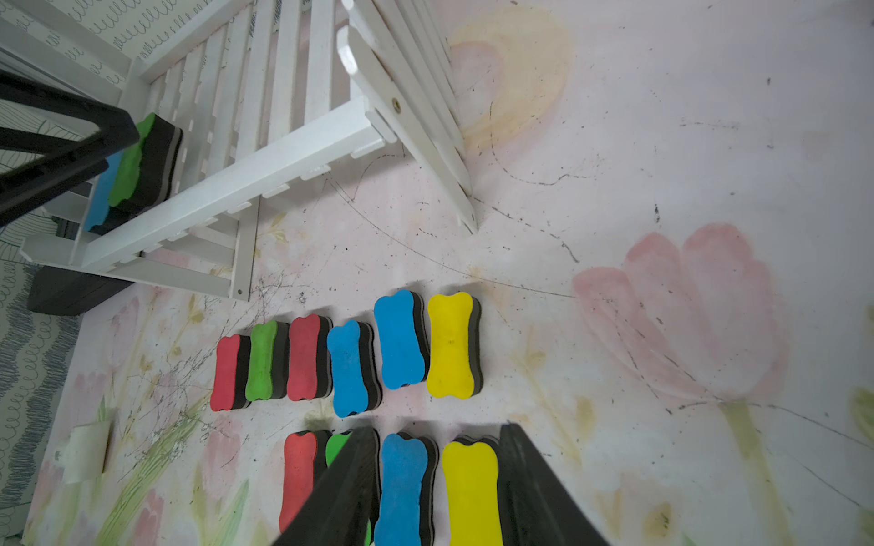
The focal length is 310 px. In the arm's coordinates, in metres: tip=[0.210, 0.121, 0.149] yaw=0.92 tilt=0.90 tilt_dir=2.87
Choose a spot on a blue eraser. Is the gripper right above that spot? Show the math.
Blue eraser: at (398, 311)
Going straight down, the gripper lands at: (517, 411)
Gap right in the picture ≈ -0.086 m
Gap up in the picture ≈ 0.069 m
Picture right, in the arm's axes = (cos(yaw), sin(yaw)) = (cos(0.92), sin(0.92)) = (0.606, 0.796)
Picture up, in the arm's axes = (-sin(yaw), cos(yaw)) = (-0.796, 0.606)
Move = gap right · picture right + gap up · picture up = -0.086 · (0.606, 0.796) + 0.069 · (-0.796, 0.606) = (-0.107, -0.027) m
Target = tip + move = (0.210, 0.121) + (-0.107, -0.027) = (0.103, 0.094) m
Distance to move = √((-0.107)² + (-0.027)²) = 0.110 m
Lined up (within 0.02 m)? 0.110 ≥ 0.02, so no
